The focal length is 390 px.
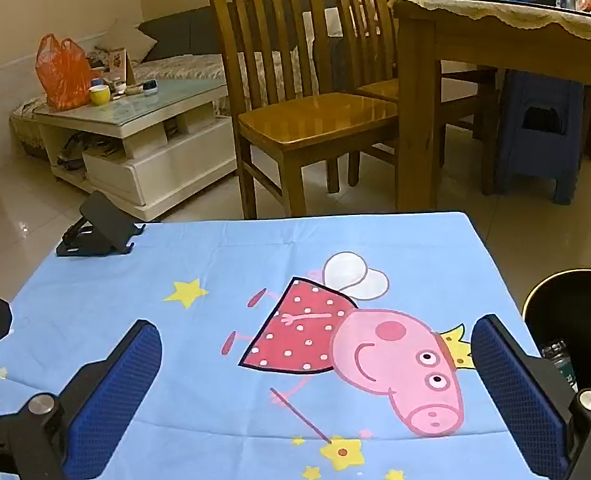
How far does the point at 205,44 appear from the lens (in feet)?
8.805

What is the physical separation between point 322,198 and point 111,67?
4.543 feet

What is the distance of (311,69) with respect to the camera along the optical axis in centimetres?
128.4

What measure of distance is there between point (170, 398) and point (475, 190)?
1485 mm

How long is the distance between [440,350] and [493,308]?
0.083 m

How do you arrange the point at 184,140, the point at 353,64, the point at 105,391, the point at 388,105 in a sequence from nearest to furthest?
the point at 105,391
the point at 388,105
the point at 353,64
the point at 184,140

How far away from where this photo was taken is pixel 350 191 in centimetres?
154.1

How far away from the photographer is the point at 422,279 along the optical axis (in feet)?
1.352

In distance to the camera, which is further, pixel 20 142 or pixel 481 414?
pixel 20 142

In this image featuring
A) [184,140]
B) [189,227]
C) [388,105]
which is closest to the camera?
[189,227]

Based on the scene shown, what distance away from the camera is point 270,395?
30.9 centimetres

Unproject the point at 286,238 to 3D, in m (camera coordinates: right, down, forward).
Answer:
(-0.011, -0.002, 0.499)

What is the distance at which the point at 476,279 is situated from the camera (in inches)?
15.74

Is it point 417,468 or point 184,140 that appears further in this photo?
point 184,140

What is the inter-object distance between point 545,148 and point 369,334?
4.313 feet

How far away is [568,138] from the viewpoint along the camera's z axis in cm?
116.2

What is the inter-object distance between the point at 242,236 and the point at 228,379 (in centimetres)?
23.1

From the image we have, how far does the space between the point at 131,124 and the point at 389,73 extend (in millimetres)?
1027

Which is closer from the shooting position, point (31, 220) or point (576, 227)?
point (576, 227)

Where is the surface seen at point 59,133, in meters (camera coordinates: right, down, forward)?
(-1.386, -0.593, 1.884)

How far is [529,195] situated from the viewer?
139.2 centimetres

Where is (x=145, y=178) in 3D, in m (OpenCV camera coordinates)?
(-0.581, -0.227, 1.392)

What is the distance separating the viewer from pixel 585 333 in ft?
1.410
